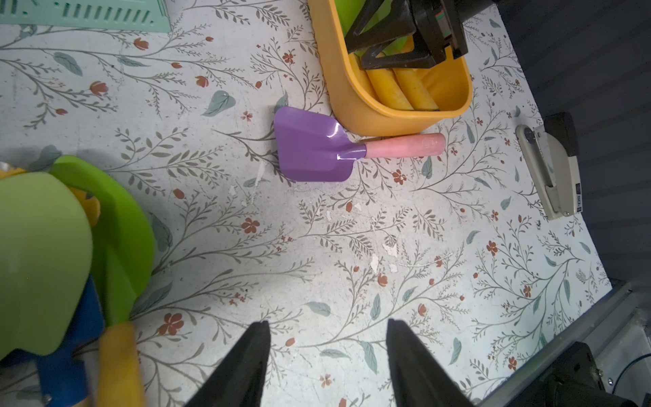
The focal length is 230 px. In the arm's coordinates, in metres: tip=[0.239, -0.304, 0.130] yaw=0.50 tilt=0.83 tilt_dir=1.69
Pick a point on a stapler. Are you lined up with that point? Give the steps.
Stapler: at (553, 169)
Spot straight below the gripper: (274, 303)
Gap right in the picture ~ 0.409 m
Gap up in the picture ~ 0.165 m
Picture right, in the arm's axes = (cos(yaw), sin(yaw)) = (cos(0.50), sin(0.50)) = (0.878, 0.479)
Picture up, in the arm's axes = (-sin(yaw), cos(yaw)) = (-0.479, 0.878)
Move = gap right * picture right + gap up * picture up = 0.409 * (0.878, 0.479) + 0.165 * (-0.479, 0.878) = (0.280, 0.341) m
New position = tip + move = (0.239, -0.304) + (0.280, 0.341) = (0.519, 0.037) m
Length of the move = sqrt(0.280**2 + 0.341**2) = 0.441 m
Lined up (within 0.02 m)? 0.441 >= 0.02, so no
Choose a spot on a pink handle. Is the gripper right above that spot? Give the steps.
Pink handle: at (406, 146)
Spot straight below the gripper: (274, 303)
Gap right in the picture ~ 0.133 m
Gap up in the picture ~ 0.152 m
Picture right, in the arm's axes = (cos(yaw), sin(yaw)) = (cos(0.50), sin(0.50)) = (0.878, 0.479)
Picture up, in the arm's axes = (-sin(yaw), cos(yaw)) = (-0.479, 0.878)
Move = gap right * picture right + gap up * picture up = 0.133 * (0.878, 0.479) + 0.152 * (-0.479, 0.878) = (0.044, 0.197) m
New position = tip + move = (0.239, -0.304) + (0.044, 0.197) = (0.283, -0.107) m
Length of the move = sqrt(0.044**2 + 0.197**2) = 0.202 m
Lined up (within 0.02 m)? 0.202 >= 0.02, so no
